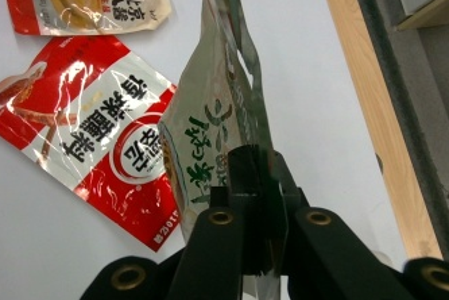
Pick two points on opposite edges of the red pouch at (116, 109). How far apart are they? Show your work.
Physical span: about 15.4 cm
Edge pixels: (62, 183), (149, 66)
Span in pixels = sqrt((149 - 62)^2 + (183 - 66)^2) = 146 px
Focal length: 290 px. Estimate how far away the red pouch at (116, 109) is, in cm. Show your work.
Distance from the camera = focal length * physical span / span in pixels = 290 * 15.4 / 146 = 30.6 cm
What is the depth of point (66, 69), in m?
0.292
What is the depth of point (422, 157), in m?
1.287
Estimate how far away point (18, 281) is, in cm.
26.3
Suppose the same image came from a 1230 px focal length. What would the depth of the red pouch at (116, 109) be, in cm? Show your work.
Distance from the camera = focal length * physical span / span in pixels = 1230 * 15.4 / 146 = 129.7 cm
